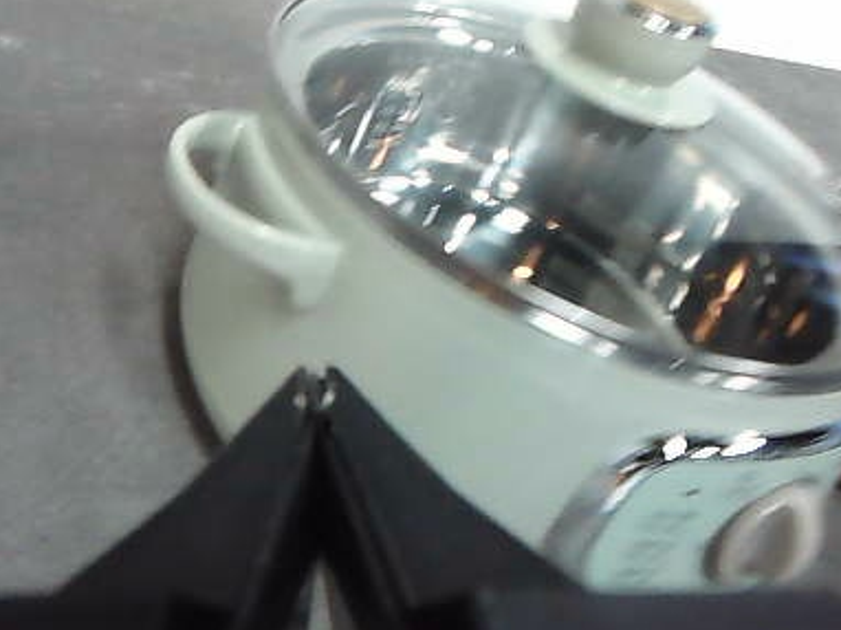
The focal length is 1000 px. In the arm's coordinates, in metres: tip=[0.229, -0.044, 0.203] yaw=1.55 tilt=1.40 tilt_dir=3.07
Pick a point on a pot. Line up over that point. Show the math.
Pot: at (476, 375)
Going straight down, the gripper lands: below the image
Offset right in the image ~ 0.068 m
Offset up in the image ~ 0.119 m
Image right, in the arm's axes = (cos(yaw), sin(yaw)) = (cos(1.55), sin(1.55)) = (0.021, 1.000)
Image up, in the arm's axes = (-sin(yaw), cos(yaw)) = (-1.000, 0.021)
Move = offset right * image right + offset up * image up = 0.068 * (0.021, 1.000) + 0.119 * (-1.000, 0.021) = (-0.118, 0.070) m
Goal = tip + move = (0.229, -0.044) + (-0.118, 0.070) = (0.111, 0.026) m
Distance to move = sqrt((-0.118)**2 + 0.070**2) = 0.137 m
Already lined up (within 0.02 m)? 0.137 >= 0.02, so no
